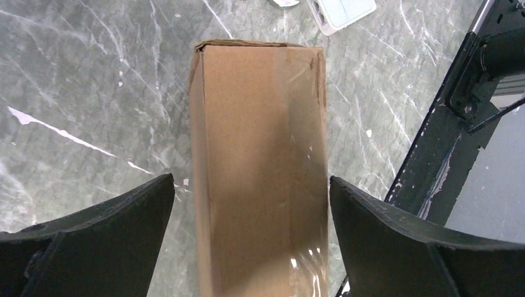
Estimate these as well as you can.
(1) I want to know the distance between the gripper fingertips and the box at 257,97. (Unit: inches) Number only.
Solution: 2
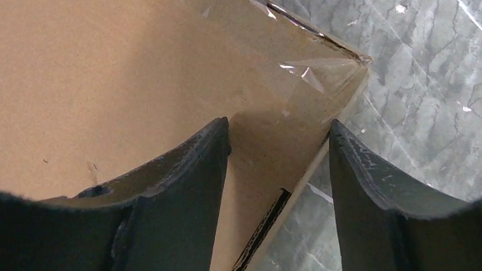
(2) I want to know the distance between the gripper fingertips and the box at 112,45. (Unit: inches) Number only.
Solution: 3
